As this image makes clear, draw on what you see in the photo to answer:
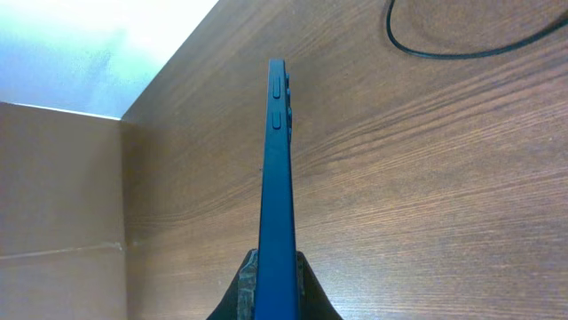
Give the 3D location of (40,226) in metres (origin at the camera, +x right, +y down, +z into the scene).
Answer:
(-0.626, 0.174, 0.741)

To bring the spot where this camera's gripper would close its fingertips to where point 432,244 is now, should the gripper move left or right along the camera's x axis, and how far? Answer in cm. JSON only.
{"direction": "right", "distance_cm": 14.8}

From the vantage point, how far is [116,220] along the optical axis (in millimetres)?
865

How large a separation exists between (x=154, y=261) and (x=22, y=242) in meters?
0.334

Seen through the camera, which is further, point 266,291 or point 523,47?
point 523,47

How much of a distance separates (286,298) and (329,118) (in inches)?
13.15

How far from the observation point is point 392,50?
32.6 centimetres

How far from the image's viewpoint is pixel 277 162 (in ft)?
0.309

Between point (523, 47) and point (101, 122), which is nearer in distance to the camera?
point (523, 47)

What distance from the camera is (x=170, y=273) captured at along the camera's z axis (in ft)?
2.102

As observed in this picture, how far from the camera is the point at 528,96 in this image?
239 millimetres

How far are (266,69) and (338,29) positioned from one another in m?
0.139

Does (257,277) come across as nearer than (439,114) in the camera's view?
Yes

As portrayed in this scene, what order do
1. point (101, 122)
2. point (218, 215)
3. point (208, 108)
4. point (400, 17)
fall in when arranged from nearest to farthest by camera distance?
point (400, 17) → point (218, 215) → point (208, 108) → point (101, 122)

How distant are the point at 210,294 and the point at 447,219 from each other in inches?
16.97

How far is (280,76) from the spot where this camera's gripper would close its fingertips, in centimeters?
8.1

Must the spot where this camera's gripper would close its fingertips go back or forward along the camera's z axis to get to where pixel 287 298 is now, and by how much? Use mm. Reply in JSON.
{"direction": "back", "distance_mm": 34}

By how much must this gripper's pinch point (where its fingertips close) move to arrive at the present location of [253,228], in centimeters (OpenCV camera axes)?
(-4.5, 7.7, 36.9)

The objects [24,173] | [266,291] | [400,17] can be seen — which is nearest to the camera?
[266,291]

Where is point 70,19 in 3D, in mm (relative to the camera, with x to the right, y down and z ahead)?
(-425, -282, 575)

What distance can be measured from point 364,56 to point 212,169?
346 mm

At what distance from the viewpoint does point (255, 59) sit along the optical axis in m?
0.498

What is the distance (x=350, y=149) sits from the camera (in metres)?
0.353

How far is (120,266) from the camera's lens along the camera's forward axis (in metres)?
0.829

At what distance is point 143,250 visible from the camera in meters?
0.756

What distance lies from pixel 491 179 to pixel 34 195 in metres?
0.982

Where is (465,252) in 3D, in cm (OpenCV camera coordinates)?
(16.8, 8.5, 26.1)
